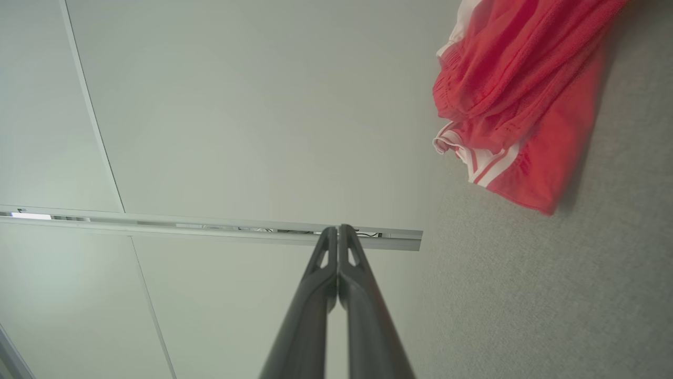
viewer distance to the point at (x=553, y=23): 15.6 centimeters
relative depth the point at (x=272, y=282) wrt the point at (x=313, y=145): 16.0 centimeters
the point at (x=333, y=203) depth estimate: 79.3 centimeters
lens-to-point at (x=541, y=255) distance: 18.7 centimeters
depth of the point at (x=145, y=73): 68.0 centimeters
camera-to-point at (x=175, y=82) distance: 68.5 centimeters
